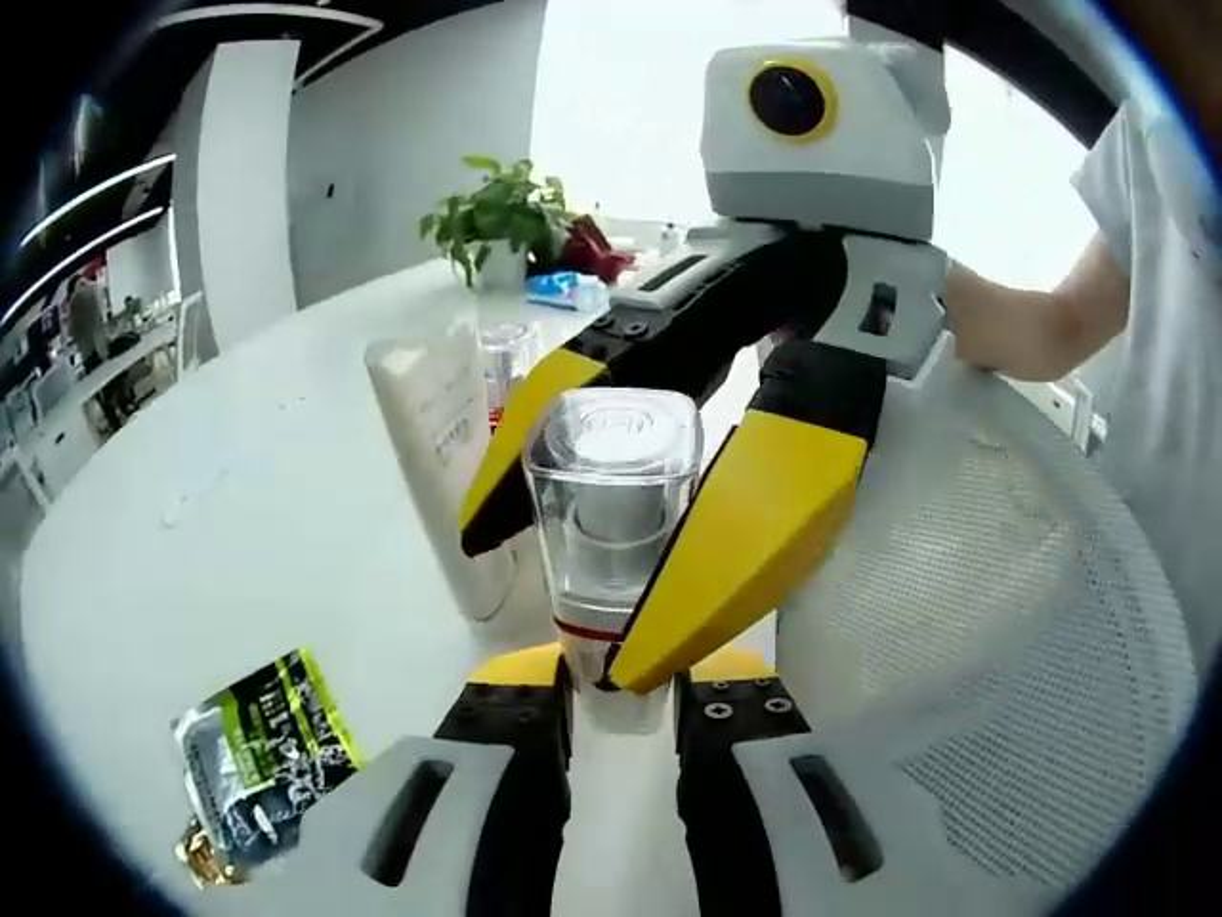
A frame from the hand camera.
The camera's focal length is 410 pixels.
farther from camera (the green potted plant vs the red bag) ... red bag
